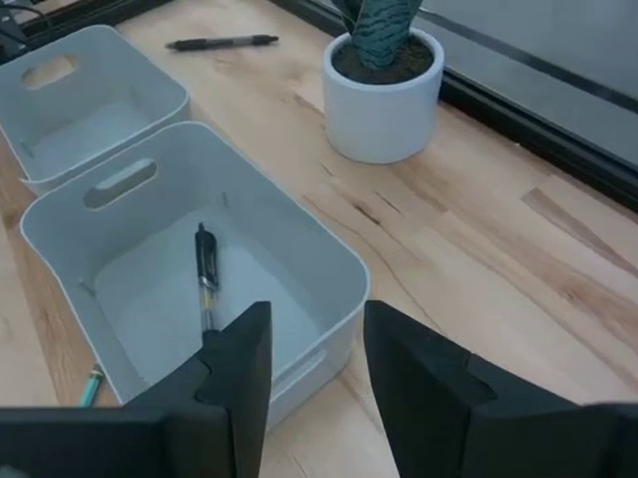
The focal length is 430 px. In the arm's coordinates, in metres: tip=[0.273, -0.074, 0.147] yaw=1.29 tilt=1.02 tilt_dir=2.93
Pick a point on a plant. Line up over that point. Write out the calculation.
Plant: at (374, 44)
Spot straight below the gripper: (328, 454)
Error right in the image ≈ 0.052 m
Error up in the image ≈ 0.249 m
Image right, in the arm's axes = (cos(yaw), sin(yaw)) = (cos(1.29), sin(1.29)) = (0.277, 0.961)
Image up, in the arm's axes = (-sin(yaw), cos(yaw)) = (-0.961, 0.277)
Move = error right × image right + error up × image up = 0.052 × (0.277, 0.961) + 0.249 × (-0.961, 0.277) = (-0.225, 0.119) m
Goal = tip + move = (0.273, -0.074) + (-0.225, 0.119) = (0.048, 0.045) m
Length of the move = √((-0.225)² + 0.119²) = 0.255 m
Lined up before moving (within 0.02 m)? 0.255 ≥ 0.02, so no
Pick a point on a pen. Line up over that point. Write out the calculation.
Pen: at (205, 239)
Spot straight below the gripper: (328, 454)
Error right in the image ≈ -0.083 m
Error up in the image ≈ 0.149 m
Image right, in the arm's axes = (cos(yaw), sin(yaw)) = (cos(1.29), sin(1.29)) = (0.277, 0.961)
Image up, in the arm's axes = (-sin(yaw), cos(yaw)) = (-0.961, 0.277)
Move = error right × image right + error up × image up = -0.083 × (0.277, 0.961) + 0.149 × (-0.961, 0.277) = (-0.166, -0.038) m
Goal = tip + move = (0.273, -0.074) + (-0.166, -0.038) = (0.107, -0.112) m
Length of the move = √((-0.166)² + (-0.038)²) = 0.170 m
Lined up before moving (within 0.02 m)? 0.170 ≥ 0.02, so no
